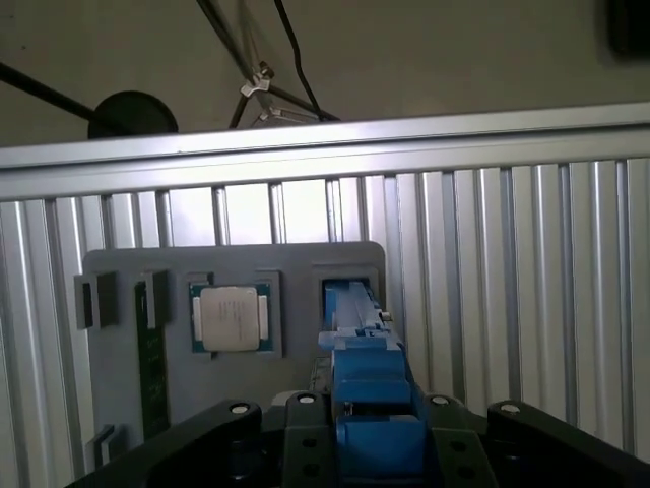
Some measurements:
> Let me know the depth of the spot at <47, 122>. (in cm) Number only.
108.8
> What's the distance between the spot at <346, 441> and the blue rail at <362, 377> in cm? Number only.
2.0
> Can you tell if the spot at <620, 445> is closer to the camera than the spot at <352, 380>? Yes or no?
no
